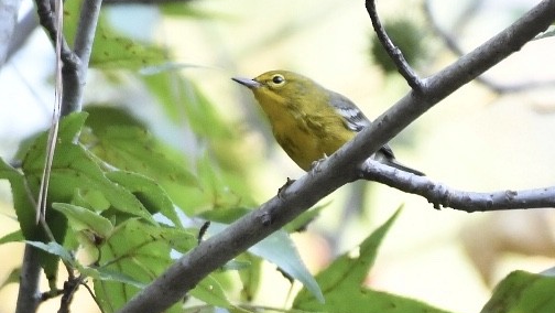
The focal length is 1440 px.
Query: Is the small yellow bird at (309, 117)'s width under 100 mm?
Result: Yes.
